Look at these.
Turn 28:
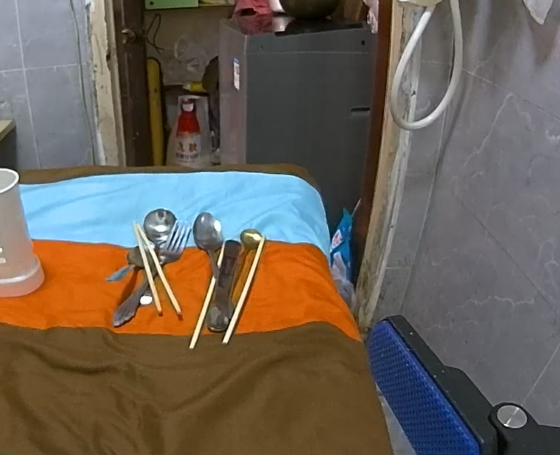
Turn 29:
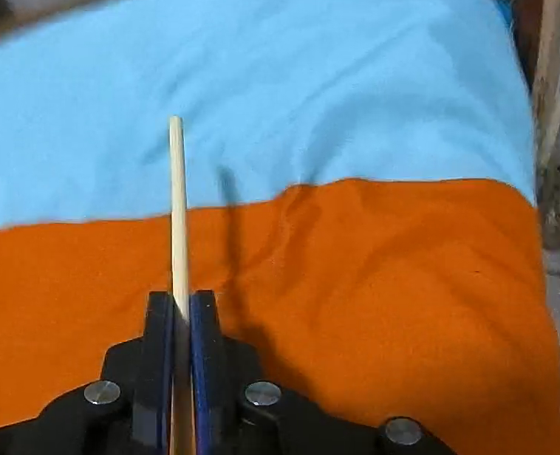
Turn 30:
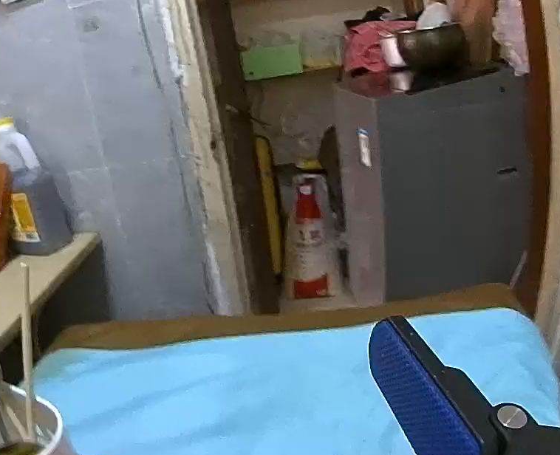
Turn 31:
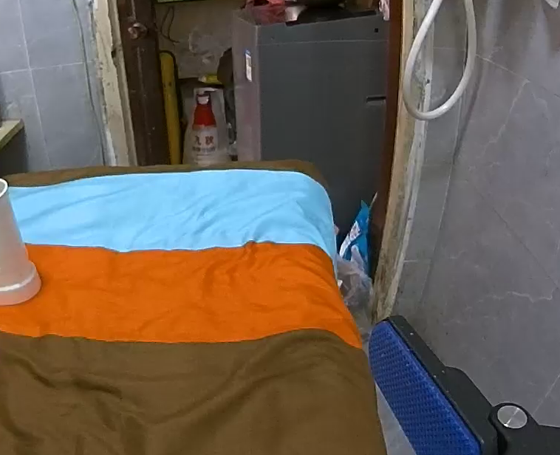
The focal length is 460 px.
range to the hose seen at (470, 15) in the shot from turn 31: 0.800 m.
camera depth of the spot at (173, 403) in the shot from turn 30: 0.362 m.
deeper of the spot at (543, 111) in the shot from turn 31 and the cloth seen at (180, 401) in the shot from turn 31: The spot at (543, 111) in the shot from turn 31.
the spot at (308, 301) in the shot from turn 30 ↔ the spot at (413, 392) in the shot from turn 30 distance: 1.789 m.
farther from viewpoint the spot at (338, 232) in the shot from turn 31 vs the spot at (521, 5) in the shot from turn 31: The spot at (338, 232) in the shot from turn 31.
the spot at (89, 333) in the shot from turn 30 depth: 0.466 m.
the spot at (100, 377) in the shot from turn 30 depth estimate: 0.392 m.
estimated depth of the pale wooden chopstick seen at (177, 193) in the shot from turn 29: 0.143 m.
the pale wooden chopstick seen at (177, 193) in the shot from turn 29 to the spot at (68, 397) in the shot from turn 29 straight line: 0.080 m.
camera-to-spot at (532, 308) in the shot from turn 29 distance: 0.139 m.
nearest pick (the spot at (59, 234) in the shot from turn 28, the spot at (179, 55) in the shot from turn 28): The spot at (59, 234) in the shot from turn 28.
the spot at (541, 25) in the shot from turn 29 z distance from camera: 0.691 m.
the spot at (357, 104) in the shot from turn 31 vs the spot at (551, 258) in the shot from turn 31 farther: The spot at (357, 104) in the shot from turn 31.
